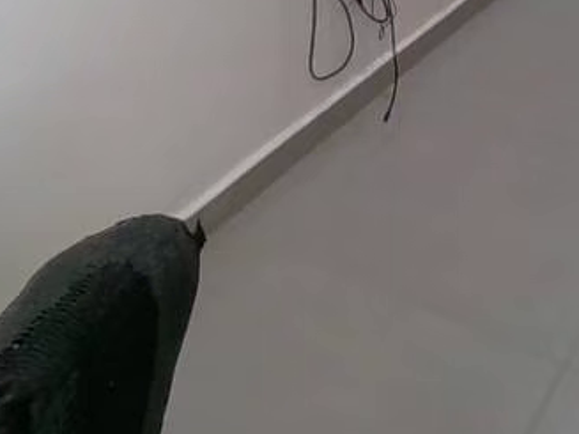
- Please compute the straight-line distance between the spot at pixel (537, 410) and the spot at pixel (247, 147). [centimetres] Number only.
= 66.9
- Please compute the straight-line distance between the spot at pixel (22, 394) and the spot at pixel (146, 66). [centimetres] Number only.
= 105.4
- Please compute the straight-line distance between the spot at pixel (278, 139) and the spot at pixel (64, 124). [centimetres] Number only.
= 44.8
